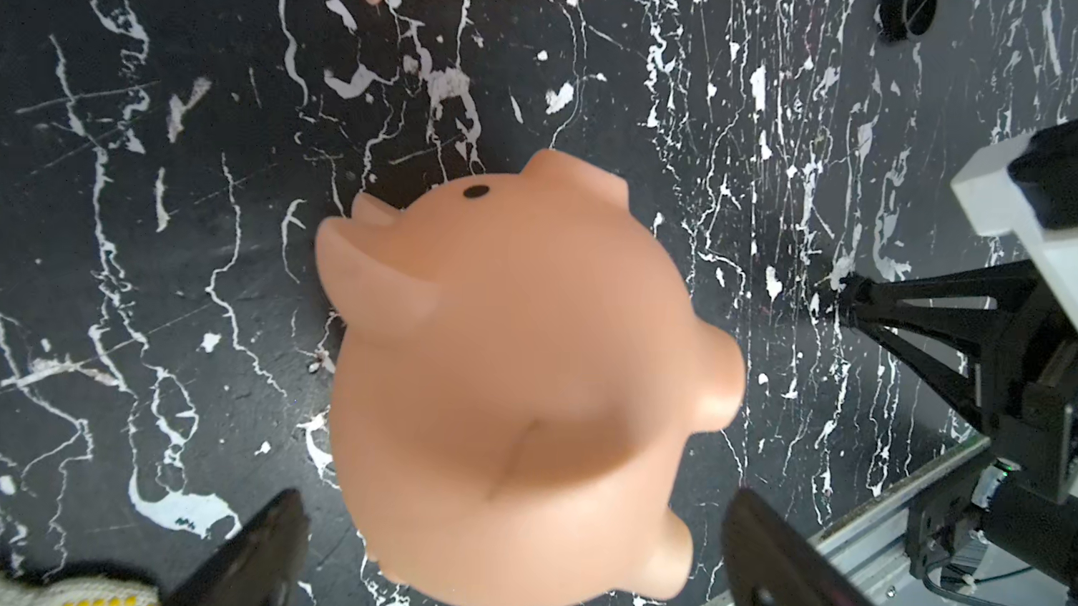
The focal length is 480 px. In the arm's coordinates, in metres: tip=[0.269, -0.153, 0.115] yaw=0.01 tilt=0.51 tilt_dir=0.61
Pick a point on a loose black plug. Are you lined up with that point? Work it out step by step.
Loose black plug: pixel (908, 6)
Going straight down, the gripper lands at: (514, 507)
Offset right in the picture: about 0.282 m
Offset up in the picture: about 0.138 m
Picture right, in the arm's axes = (cos(yaw), sin(yaw)) = (cos(0.01), sin(0.01)) = (1.000, 0.010)
Picture up, in the arm's axes = (-sin(yaw), cos(yaw)) = (-0.010, 1.000)
Move = offset right * picture right + offset up * picture up = 0.282 * (1.000, 0.010) + 0.138 * (-0.010, 1.000) = (0.281, 0.141) m
New position = tip + move = (0.269, -0.153) + (0.281, 0.141) = (0.550, -0.012) m
Length of the move = sqrt(0.281^2 + 0.141^2) = 0.314 m
Lined up (within 0.02 m)? 0.314 >= 0.02, so no
